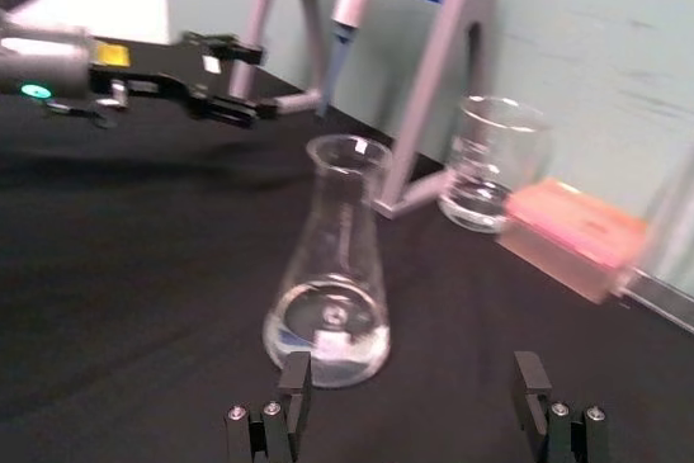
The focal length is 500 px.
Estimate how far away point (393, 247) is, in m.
0.465
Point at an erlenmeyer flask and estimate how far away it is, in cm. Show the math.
Pixel: (331, 272)
Edge pixels: (326, 136), (326, 387)
Size in pixels = 387 - 136 = 251 px
Actual size ~ 15.7 cm
Depth = focal length * actual size / size in pixels = 500 * 15.7 / 251 = 31.3 cm
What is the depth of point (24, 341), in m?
0.310
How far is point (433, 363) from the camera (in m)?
0.352
